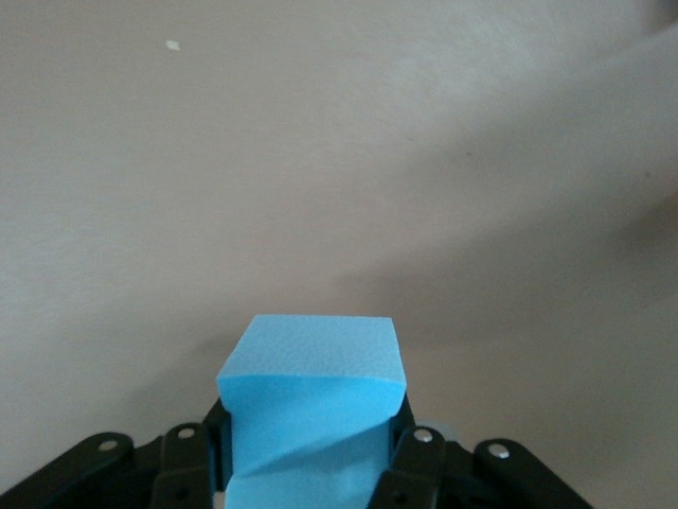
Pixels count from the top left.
I'd like to know the distance between the spot at (178, 122) and the blue block seen at (311, 408). Answer in a sentence.
The blue block seen at (311, 408) lies at a distance from the spot at (178, 122) of about 188 millimetres.
Estimate the camera's range to the blue block seen at (311, 408). Answer in a sentence.
The camera depth at the blue block seen at (311, 408) is 127 millimetres.
Is distance camera to the spot at (353, 162) smaller than 100 millimetres?
No
hey which is further back, the spot at (25, 241) or the spot at (247, 470)
Answer in a sentence.
Checking the spot at (25, 241) against the spot at (247, 470), the farther from the camera turns out to be the spot at (25, 241).
Depth of the spot at (329, 193) from the viewer? Answer in a sentence.
From where the picture was taken, the spot at (329, 193) is about 251 millimetres away.
Checking: how far is the spot at (137, 143) from my camera right now? Answer in a sentence.
The spot at (137, 143) has a depth from the camera of 237 millimetres.
How far does the camera sit from the spot at (178, 122)? Answer in a sentence.
The camera sees the spot at (178, 122) at a depth of 237 millimetres.
